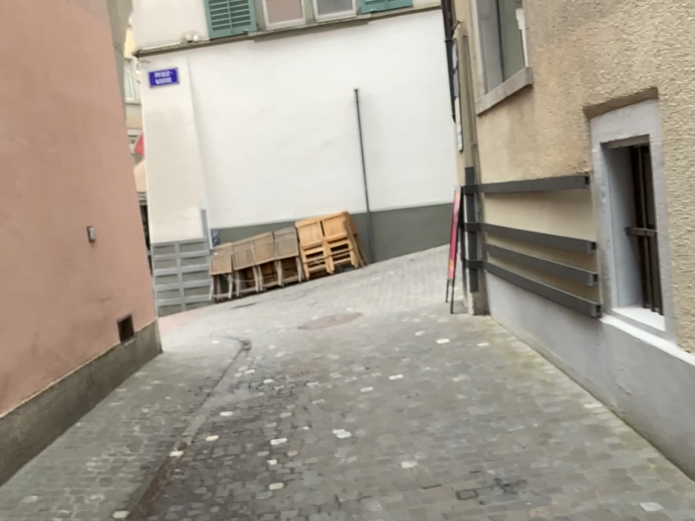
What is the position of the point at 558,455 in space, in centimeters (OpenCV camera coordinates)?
(102, 95, 397)

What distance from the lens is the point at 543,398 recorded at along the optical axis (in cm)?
495

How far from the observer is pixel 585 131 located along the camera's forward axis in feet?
14.9

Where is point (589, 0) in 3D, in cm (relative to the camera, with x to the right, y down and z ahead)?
(120, -129, 418)

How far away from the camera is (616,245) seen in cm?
438

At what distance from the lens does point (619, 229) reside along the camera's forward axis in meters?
4.35

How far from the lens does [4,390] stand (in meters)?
4.80

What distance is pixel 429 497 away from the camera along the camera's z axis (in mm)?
3723

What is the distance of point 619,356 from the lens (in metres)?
4.15

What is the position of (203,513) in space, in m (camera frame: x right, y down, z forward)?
(-0.70, 1.23, 3.93)

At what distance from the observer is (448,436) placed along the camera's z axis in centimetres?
452

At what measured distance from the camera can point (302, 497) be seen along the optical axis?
395cm
